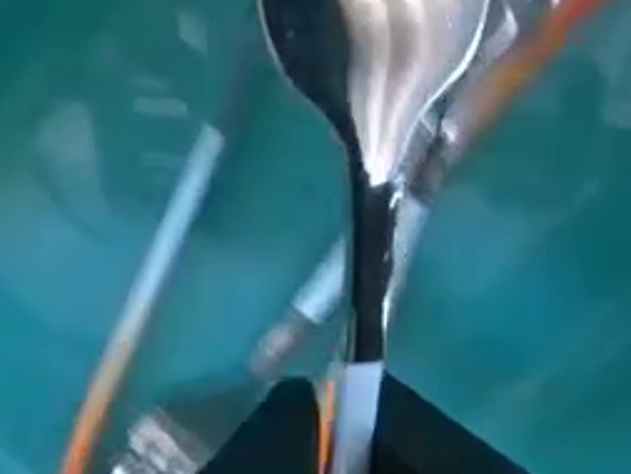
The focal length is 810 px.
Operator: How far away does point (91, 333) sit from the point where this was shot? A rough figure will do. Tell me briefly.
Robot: Close to 16 centimetres.
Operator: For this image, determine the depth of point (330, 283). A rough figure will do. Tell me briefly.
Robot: That's 16 centimetres.
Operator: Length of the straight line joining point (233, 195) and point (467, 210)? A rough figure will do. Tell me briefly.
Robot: Just about 4 centimetres.
